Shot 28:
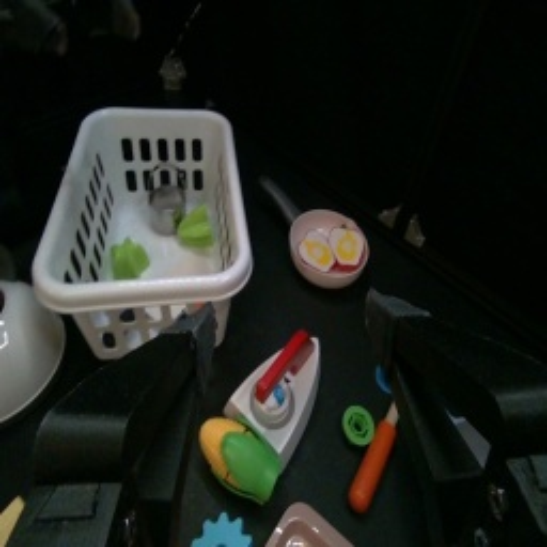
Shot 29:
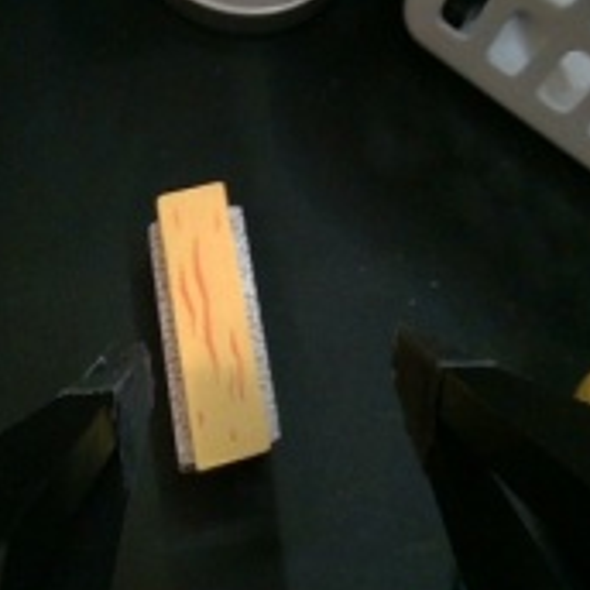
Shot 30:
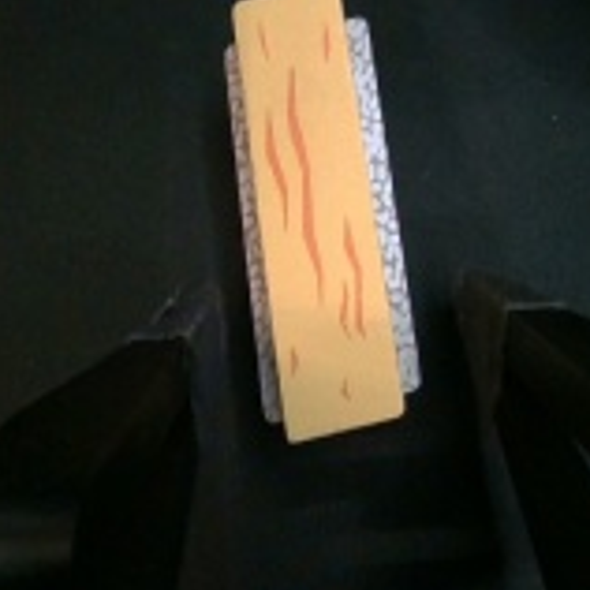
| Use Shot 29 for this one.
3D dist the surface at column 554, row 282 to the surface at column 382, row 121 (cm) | 9.3 |
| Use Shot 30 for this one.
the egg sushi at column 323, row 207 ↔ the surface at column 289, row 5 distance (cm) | 3.5 |
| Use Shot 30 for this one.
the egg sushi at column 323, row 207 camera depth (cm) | 12.2 |
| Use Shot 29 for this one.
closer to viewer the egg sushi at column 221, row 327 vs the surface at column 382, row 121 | egg sushi at column 221, row 327 |
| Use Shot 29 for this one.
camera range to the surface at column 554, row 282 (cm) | 24.9 |
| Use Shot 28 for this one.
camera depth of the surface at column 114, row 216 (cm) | 51.1 |
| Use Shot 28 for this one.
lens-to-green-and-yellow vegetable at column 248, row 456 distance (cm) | 28.9 |
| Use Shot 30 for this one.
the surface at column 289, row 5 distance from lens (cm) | 12.5 |
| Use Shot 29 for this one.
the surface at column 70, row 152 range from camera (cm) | 21.7 |
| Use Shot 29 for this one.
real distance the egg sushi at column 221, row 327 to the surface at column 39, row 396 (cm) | 7.1 |
